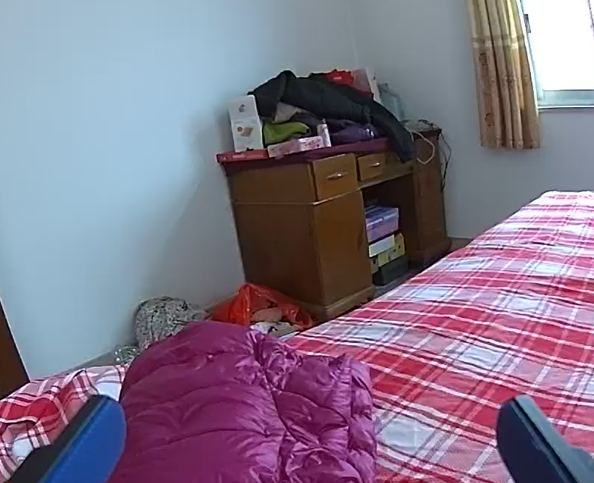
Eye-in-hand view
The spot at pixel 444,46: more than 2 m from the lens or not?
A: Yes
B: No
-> A
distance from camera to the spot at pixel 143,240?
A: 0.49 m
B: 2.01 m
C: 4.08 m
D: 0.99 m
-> B
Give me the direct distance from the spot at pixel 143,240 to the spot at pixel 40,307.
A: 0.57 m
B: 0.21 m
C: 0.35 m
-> A
